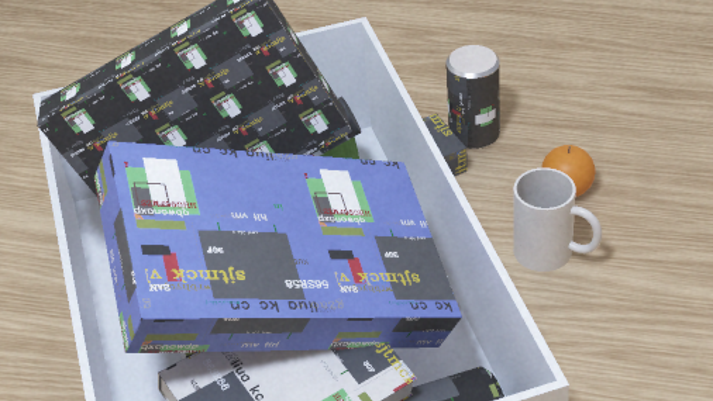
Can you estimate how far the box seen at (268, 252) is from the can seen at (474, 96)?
Approximately 0.46 meters
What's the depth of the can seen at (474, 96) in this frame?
Approximately 1.49 meters
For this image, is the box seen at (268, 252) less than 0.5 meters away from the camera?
Nope
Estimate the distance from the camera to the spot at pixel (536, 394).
Approximately 1.06 meters
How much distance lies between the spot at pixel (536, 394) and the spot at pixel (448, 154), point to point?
Approximately 0.49 meters
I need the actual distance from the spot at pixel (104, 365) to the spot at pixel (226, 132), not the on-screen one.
Approximately 0.28 meters
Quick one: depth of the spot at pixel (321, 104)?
Approximately 1.29 meters
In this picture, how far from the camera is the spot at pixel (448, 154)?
Approximately 1.49 meters
